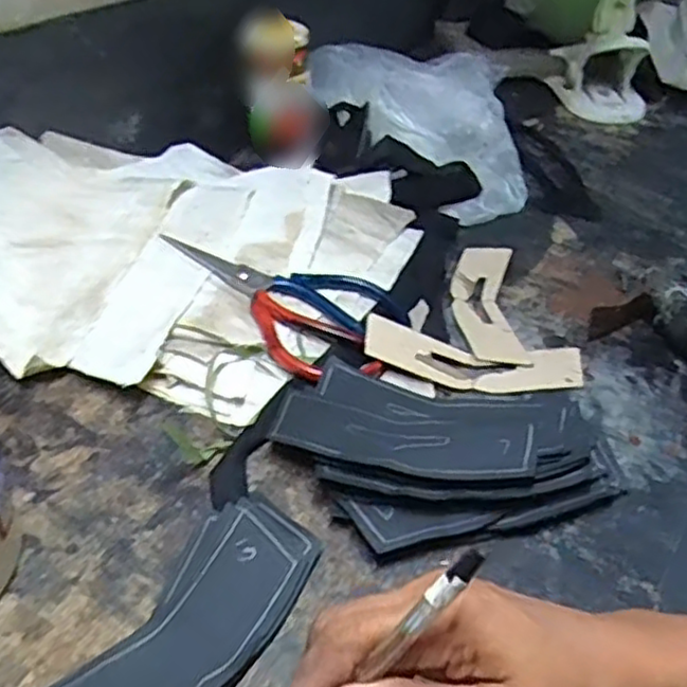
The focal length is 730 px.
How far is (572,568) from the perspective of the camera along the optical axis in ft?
1.235

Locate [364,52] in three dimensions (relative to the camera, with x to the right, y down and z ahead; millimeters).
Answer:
(22, -300, 750)

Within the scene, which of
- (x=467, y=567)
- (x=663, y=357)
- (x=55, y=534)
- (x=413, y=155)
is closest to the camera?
(x=467, y=567)

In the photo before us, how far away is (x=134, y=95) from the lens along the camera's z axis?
0.618 metres

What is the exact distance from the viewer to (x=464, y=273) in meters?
0.559

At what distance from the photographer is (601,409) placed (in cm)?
45.9

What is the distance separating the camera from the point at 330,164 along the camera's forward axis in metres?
0.624

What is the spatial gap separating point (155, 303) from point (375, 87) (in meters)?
0.305

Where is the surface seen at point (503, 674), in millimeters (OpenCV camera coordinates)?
(54, 112, 249)

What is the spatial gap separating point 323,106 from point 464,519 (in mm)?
461

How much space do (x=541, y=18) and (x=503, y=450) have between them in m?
0.754

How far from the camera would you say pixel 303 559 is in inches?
14.61

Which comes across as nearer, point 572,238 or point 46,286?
point 46,286

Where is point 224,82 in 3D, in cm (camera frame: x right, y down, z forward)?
(-11.4, -25.2, 70.4)

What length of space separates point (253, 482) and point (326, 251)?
0.717ft

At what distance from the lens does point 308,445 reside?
0.404 meters

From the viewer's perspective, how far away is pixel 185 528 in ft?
1.288

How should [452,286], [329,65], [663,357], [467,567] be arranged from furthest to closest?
[329,65] → [452,286] → [663,357] → [467,567]

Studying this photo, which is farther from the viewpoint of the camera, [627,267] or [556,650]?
[627,267]

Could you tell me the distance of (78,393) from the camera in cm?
46.4

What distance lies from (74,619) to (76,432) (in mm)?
121

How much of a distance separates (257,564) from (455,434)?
0.415ft

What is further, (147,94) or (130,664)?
(147,94)
